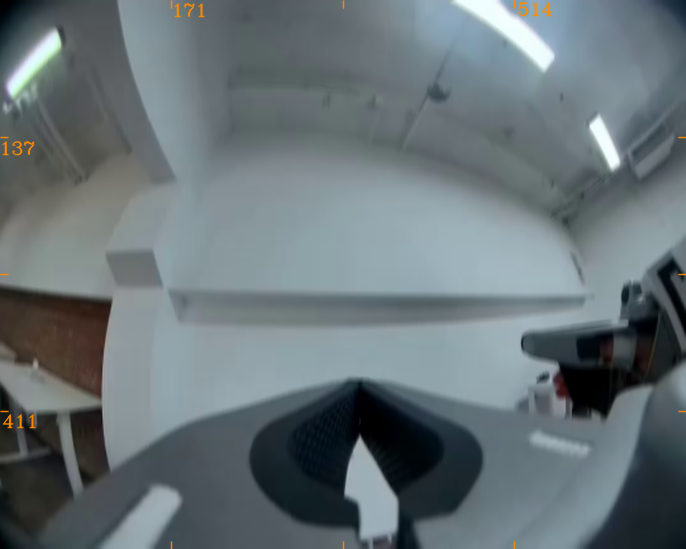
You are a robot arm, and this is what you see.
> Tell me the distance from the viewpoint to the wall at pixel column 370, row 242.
1085 mm
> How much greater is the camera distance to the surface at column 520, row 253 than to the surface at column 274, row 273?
442 mm
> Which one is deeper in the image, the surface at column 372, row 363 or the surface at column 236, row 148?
the surface at column 236, row 148
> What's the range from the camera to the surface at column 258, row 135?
1422 mm
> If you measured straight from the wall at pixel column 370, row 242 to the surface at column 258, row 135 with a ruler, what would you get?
1411 mm
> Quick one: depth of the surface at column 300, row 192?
1172 mm
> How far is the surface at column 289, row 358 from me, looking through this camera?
901 mm
